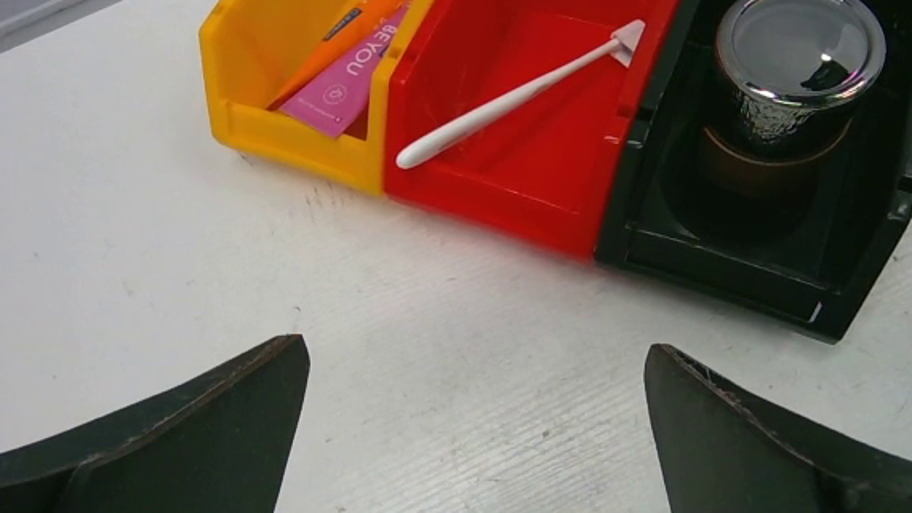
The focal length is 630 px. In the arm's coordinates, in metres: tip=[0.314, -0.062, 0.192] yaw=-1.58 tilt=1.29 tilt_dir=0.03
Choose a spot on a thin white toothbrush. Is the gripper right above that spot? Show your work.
Thin white toothbrush: pixel (500, 109)
Spot straight below the gripper: (537, 459)
Offset right in the picture ≈ -0.013 m
Offset up in the picture ≈ 0.178 m
Picture right, in the arm's axes = (cos(yaw), sin(yaw)) = (cos(-1.58), sin(-1.58)) = (-0.009, -1.000)
Picture up, in the arm's axes = (-sin(yaw), cos(yaw)) = (1.000, -0.009)
Move = offset right * picture right + offset up * picture up = -0.013 * (-0.009, -1.000) + 0.178 * (1.000, -0.009) = (0.178, 0.011) m
Target = tip + move = (0.314, -0.062) + (0.178, 0.011) = (0.492, -0.051) m
Distance to move = sqrt(0.178^2 + 0.011^2) = 0.178 m
Lined up (within 0.02 m)? 0.178 >= 0.02, so no
